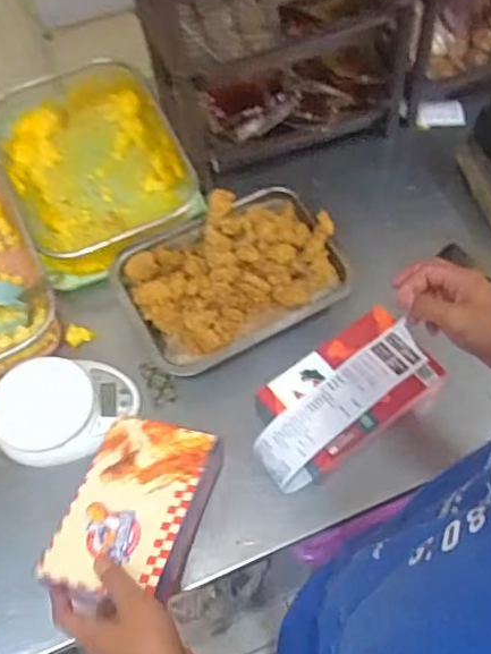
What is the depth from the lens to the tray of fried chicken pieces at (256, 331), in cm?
76.8
